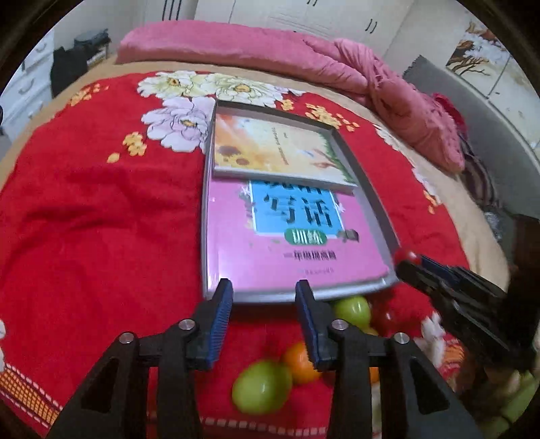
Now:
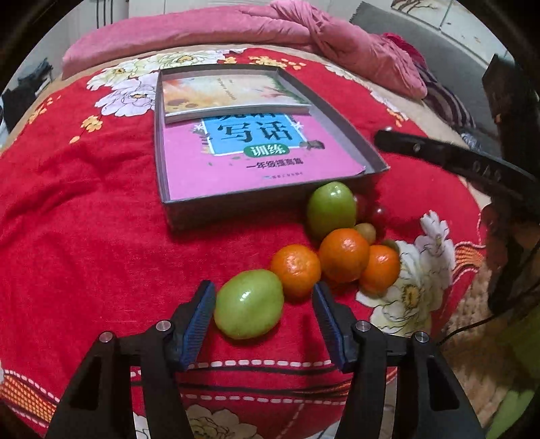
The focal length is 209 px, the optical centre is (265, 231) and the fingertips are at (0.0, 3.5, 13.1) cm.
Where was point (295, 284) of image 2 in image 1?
[302, 374]
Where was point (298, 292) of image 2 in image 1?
[302, 380]
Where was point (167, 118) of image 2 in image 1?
[215, 171]
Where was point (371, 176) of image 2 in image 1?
[391, 285]
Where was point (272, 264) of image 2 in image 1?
[285, 355]
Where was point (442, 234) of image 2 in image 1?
[437, 335]
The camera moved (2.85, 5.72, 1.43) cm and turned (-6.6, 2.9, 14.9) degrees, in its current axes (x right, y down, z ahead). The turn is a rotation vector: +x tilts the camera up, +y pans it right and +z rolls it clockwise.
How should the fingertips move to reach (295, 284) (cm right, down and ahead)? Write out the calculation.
Same point in image 1: (302, 374)
Lens distortion: too large to triangulate
Depth by eye: about 13.7 cm
Right of the camera = (x - centre x) * depth / focal length = (295 - 265) * 13.7 / 209 = 2.0 cm
Down from the camera = (y - centre y) * depth / focal length = (284 - 231) * 13.7 / 209 = 3.5 cm
Offset = (right, down, depth) - fingertips = (2.0, 3.5, 13.7) - (0.0, 3.5, 13.1) = (2.0, 0.0, 0.6) cm
Between the fingers? maybe
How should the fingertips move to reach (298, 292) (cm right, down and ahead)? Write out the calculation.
Same point in image 1: (302, 380)
Lens distortion: too large to triangulate
Depth by eye: about 14.0 cm
Right of the camera: about 2.3 cm
Down from the camera: about 4.3 cm
Offset = (right, down, depth) - fingertips = (2.3, 4.3, 14.0) - (0.0, 3.5, 13.1) = (2.3, 0.8, 0.9) cm
Between the fingers? maybe
